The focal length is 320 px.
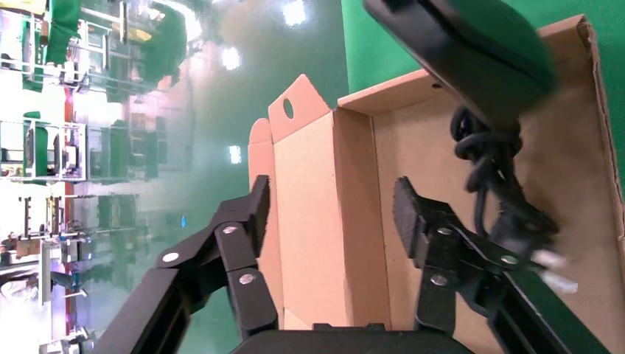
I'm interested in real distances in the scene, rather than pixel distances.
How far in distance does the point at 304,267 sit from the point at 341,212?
117 millimetres

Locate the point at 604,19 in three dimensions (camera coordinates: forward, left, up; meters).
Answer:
(0.199, -0.181, 0.100)

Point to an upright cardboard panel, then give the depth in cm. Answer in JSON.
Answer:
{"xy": [317, 191], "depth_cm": 34.8}

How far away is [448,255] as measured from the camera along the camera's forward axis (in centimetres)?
11.1

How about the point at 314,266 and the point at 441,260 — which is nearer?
the point at 441,260

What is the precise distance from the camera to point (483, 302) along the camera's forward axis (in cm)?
11.2

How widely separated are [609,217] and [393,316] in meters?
0.192

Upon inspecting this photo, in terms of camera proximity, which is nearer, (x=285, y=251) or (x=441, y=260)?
(x=441, y=260)

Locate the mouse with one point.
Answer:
[472, 51]

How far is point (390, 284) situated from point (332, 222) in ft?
0.272

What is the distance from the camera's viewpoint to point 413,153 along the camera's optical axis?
0.958 feet

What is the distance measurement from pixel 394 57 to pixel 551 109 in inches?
5.53

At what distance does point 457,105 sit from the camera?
0.262 metres

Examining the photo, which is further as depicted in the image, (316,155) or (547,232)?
(316,155)

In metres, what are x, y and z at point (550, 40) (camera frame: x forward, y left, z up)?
(0.185, -0.139, 0.082)

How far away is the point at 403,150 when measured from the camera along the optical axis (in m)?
0.299

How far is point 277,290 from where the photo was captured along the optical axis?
0.445 meters

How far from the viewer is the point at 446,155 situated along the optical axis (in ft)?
0.882

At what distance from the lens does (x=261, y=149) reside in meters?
0.476
